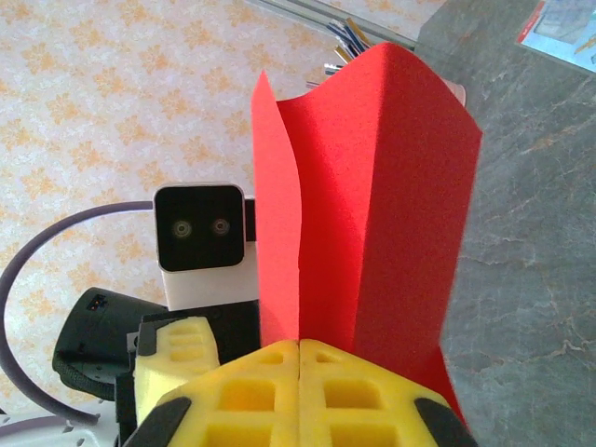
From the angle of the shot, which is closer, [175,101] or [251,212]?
[251,212]

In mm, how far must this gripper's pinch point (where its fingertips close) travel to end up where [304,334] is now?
9

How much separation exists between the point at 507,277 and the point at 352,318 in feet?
0.822

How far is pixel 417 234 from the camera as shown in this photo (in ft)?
0.354

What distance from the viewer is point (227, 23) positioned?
69.2cm

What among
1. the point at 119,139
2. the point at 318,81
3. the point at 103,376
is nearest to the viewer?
the point at 103,376

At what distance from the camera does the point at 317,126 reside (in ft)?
0.335

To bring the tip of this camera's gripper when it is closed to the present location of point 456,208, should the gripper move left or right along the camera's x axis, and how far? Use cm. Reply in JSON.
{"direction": "right", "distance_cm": 5.1}

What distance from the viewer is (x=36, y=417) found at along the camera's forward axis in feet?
1.006

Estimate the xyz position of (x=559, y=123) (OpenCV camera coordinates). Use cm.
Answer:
(20.7, -7.8, 28.9)

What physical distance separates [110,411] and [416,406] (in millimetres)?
310

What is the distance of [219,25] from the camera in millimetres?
690

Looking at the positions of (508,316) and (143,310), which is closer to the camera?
(143,310)

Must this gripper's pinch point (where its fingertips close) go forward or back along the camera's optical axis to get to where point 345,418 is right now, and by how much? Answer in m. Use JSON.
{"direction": "back", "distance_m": 0.035}

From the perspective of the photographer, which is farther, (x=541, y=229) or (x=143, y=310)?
(x=541, y=229)

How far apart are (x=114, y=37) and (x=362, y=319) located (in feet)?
2.477

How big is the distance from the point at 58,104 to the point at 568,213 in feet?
2.479

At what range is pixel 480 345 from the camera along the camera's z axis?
0.993 feet

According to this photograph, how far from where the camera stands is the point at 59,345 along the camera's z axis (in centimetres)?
21.5

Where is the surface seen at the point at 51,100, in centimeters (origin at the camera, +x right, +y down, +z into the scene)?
(-44.1, -21.2, 63.6)

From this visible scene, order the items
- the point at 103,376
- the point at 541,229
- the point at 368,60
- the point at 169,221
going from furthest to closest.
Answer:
1. the point at 541,229
2. the point at 103,376
3. the point at 169,221
4. the point at 368,60

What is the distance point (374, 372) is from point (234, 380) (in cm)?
2.8

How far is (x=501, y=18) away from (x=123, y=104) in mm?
606

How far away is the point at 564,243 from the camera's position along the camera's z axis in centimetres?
25.3

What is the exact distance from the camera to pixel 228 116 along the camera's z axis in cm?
69.0

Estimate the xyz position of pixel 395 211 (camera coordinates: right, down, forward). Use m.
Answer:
(0.026, -0.002, 0.100)

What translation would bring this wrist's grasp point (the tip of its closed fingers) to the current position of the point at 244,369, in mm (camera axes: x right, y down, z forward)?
(-12, -5, -20)
